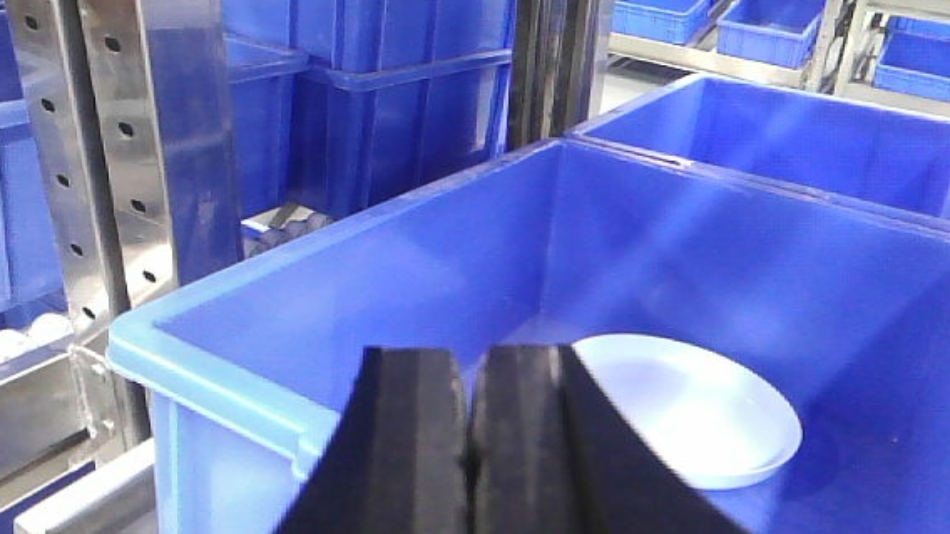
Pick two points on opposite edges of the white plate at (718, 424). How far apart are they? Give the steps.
Real size ≈ 14.5 cm
Edges: (629, 334), (769, 475)
Size in pixels = sqrt((769 - 629)^2 + (475 - 334)^2) = 199 px
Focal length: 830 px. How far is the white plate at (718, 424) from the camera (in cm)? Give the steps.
Depth = focal length * real size / size in pixels = 830 * 14.5 / 199 = 60.5 cm
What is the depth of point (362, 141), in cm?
86.2
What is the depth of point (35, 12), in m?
0.461
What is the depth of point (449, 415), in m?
0.096
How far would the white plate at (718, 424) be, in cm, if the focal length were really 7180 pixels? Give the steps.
Depth = focal length * real size / size in pixels = 7180 * 14.5 / 199 = 523.2 cm
